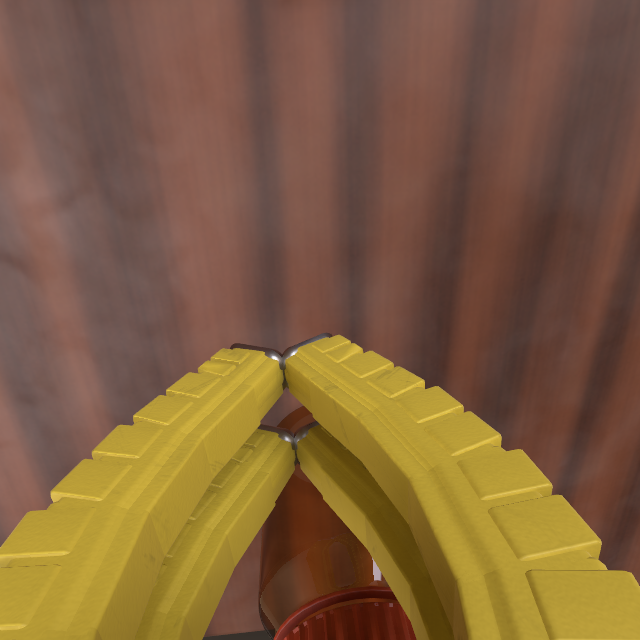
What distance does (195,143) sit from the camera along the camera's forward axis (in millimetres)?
179

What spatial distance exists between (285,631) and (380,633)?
0.114 ft

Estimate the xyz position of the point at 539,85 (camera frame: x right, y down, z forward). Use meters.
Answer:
(0.090, -0.096, 0.181)

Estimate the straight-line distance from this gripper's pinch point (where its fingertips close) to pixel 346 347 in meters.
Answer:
0.03

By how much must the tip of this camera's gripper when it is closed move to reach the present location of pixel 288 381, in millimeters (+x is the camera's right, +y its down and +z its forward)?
(1, -9, -14)

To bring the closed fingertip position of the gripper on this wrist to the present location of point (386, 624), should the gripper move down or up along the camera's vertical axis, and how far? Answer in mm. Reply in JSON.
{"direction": "down", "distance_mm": 63}

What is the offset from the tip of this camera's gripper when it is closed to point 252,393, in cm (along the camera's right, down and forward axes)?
(-0.8, -0.8, -2.9)

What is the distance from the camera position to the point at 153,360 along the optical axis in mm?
217

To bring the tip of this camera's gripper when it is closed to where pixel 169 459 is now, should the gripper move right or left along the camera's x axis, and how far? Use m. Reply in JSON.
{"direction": "left", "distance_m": 0.022}

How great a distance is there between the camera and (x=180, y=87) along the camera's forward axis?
0.561 ft

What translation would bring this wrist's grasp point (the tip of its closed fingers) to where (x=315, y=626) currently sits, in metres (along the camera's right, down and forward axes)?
(0.008, 0.066, -0.009)

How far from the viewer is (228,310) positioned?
20.9 cm

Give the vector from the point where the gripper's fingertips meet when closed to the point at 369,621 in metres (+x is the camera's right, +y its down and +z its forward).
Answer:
(0.024, 0.062, -0.013)

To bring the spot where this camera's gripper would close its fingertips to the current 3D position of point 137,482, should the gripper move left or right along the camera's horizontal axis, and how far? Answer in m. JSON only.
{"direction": "left", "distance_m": 0.026}

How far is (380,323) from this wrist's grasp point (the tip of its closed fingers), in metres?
0.09

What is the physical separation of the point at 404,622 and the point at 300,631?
0.03 metres

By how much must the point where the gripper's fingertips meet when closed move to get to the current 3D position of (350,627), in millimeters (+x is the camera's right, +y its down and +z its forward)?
(19, 64, -13)

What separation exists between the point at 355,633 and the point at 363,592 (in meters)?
0.01

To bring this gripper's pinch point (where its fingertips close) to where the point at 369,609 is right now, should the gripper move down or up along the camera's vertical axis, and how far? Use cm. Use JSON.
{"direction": "down", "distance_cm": 6.1}

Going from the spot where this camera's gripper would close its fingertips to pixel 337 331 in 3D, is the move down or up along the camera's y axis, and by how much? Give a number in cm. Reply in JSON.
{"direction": "up", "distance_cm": 2.2}
